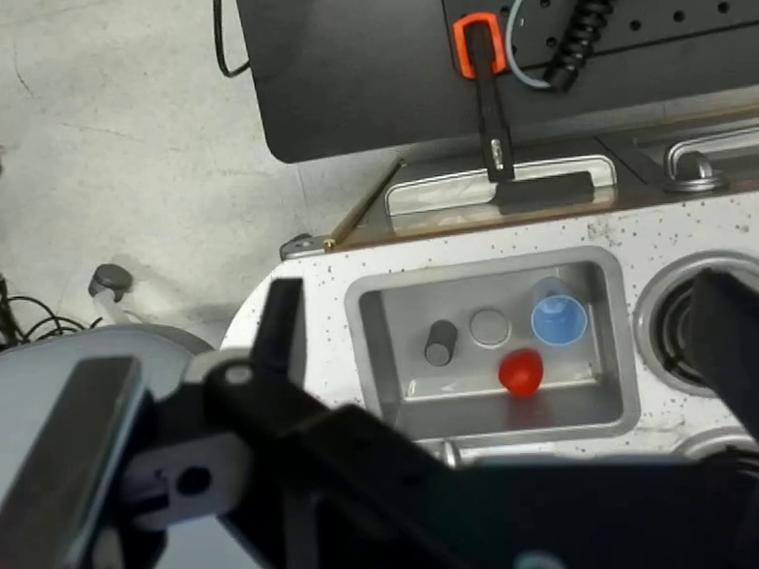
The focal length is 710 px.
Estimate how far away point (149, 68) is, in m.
1.266
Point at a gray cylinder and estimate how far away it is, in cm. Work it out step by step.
Position in the image: (441, 343)
Edge pixels: (434, 366), (447, 320)
Size in the image = √((447 − 434)² + (366 − 320)²) = 48 px
Real size ≈ 5.1 cm
Depth = focal length × real size ÷ size in the image = 710 × 5.1 ÷ 48 = 75.4 cm
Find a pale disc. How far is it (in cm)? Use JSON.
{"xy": [490, 327], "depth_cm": 74.0}
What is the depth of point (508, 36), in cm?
46.0
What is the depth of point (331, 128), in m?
0.508
